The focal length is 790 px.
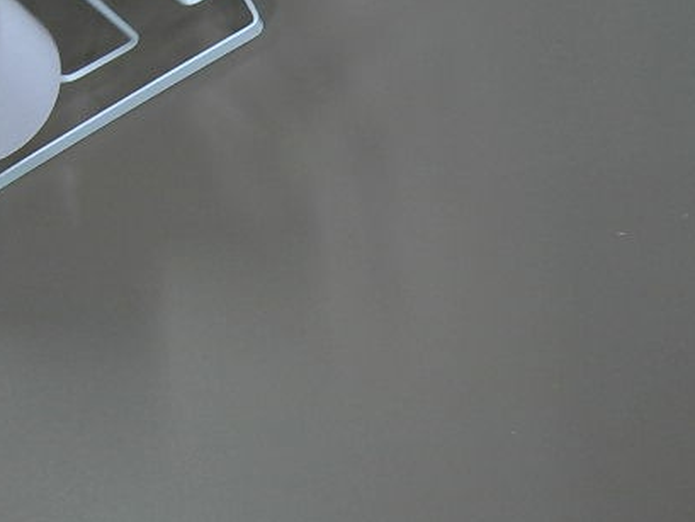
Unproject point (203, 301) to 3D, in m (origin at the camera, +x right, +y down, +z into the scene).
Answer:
(-0.072, 0.020, 0.395)

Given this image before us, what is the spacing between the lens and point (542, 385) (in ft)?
1.256

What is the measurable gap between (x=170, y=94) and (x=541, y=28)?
0.618 feet

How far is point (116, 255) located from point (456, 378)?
179 millimetres

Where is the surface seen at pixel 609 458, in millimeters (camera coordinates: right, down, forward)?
(125, 94, 380)

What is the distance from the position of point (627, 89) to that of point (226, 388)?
0.246 metres

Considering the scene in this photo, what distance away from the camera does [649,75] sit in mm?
383

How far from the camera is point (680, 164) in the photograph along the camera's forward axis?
0.381m

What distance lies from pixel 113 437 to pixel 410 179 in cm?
19.5

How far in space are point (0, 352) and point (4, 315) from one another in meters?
0.019

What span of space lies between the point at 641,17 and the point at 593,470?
8.73 inches

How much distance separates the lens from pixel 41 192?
402 mm

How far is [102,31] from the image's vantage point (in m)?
0.399

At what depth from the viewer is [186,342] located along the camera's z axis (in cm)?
39.5

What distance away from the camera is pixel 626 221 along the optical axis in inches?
15.03

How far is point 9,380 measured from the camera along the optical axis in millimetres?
400

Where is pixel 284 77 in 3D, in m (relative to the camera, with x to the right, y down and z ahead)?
(-0.032, -0.092, 0.395)

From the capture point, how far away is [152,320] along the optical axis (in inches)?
15.61
